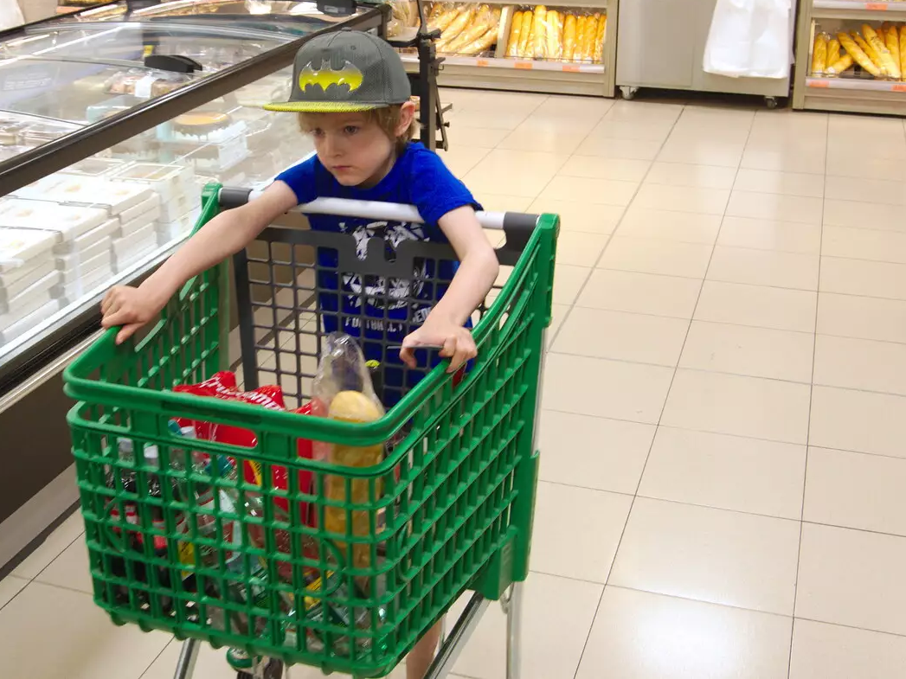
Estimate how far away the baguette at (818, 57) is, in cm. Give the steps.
Edge pixels: (821, 32), (817, 76)
Actual size ≈ 26.1 cm
Size in the image = √((821 - 817)² + (76 - 32)²) = 44 px
Focal length ≈ 1110 px
Distance = focal length · actual size / size in the image = 1110 · 26.1 / 44 = 658.4 cm
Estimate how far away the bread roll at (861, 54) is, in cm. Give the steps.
Edge pixels: (839, 32), (877, 77)
Actual size ≈ 34.6 cm
Size in the image = √((877 - 839)² + (77 - 32)²) = 59 px
Distance = focal length · actual size / size in the image = 1110 · 34.6 / 59 = 650.9 cm
